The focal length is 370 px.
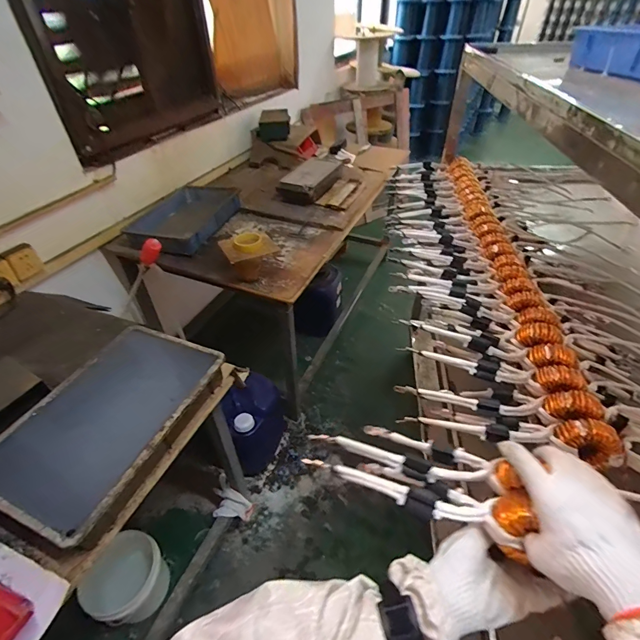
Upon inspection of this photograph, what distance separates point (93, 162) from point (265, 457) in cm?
138.4

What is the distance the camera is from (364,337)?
8.898 feet

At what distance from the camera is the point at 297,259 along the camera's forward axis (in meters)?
1.379

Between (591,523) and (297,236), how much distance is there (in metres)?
1.316

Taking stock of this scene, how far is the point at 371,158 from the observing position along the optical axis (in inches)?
91.31

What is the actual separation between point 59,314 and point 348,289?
1.974 meters

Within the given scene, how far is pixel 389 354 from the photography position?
2.759 metres

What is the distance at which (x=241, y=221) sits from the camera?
5.190 ft

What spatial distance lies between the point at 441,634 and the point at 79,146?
1.553 meters

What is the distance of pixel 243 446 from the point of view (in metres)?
1.722

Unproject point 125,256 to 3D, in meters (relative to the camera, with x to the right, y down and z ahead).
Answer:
(-0.731, -0.239, 1.371)

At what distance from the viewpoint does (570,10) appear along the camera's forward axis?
1.812 m

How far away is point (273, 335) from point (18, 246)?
3.614 feet

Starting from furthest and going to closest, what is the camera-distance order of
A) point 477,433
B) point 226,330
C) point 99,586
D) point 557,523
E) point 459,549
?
point 226,330
point 99,586
point 477,433
point 459,549
point 557,523

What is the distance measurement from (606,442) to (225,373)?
2.520 ft

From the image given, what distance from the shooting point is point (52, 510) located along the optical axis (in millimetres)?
810

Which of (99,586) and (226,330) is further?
(226,330)

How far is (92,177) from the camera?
1.298 metres

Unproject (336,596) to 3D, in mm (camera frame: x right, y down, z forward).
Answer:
(16, 268, 354)

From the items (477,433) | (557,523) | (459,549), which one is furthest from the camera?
(477,433)

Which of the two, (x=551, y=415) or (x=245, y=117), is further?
(x=245, y=117)

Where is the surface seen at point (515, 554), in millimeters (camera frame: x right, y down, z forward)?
(204, 245, 382)

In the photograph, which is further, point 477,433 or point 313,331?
point 313,331
